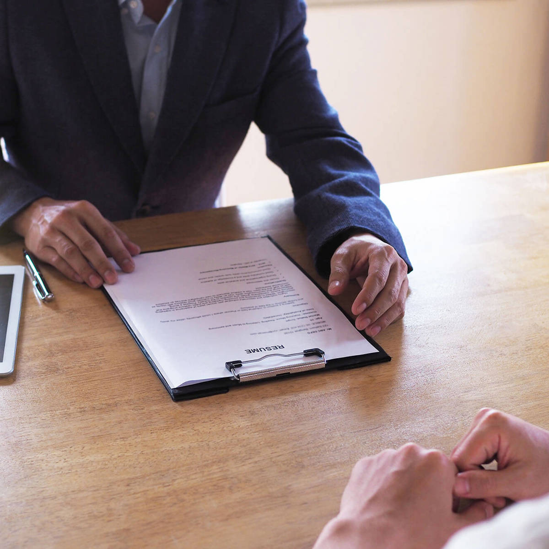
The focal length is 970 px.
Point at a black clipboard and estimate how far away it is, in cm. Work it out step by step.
Location: (260, 374)
Edges: (148, 358), (384, 352)
Size in the image = sqrt((384 - 148)**2 + (358 - 352)**2) = 236 px
True size ~ 23.5 cm
Distance from the camera = focal length * true size / size in the image = 970 * 23.5 / 236 = 96.6 cm
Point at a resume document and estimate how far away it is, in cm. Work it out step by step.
Location: (227, 309)
Edges: (110, 298), (376, 349)
Size in the image = sqrt((376 - 110)**2 + (349 - 298)**2) = 271 px
True size ~ 29.9 cm
Distance from the camera = focal length * true size / size in the image = 970 * 29.9 / 271 = 107.0 cm
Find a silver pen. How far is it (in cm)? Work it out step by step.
Location: (37, 279)
Edges: (23, 250), (48, 301)
Size in the image = sqrt((48 - 23)**2 + (301 - 250)**2) = 57 px
True size ~ 6.6 cm
Distance from the camera = focal length * true size / size in the image = 970 * 6.6 / 57 = 112.3 cm
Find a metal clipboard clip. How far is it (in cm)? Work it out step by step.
Location: (277, 369)
Edges: (231, 373), (325, 358)
Size in the image = sqrt((325 - 231)**2 + (373 - 358)**2) = 95 px
True size ~ 9.4 cm
Distance from the camera = focal length * true size / size in the image = 970 * 9.4 / 95 = 96.0 cm
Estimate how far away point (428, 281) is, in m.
1.17
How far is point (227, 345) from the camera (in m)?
1.01
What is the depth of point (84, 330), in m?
1.04
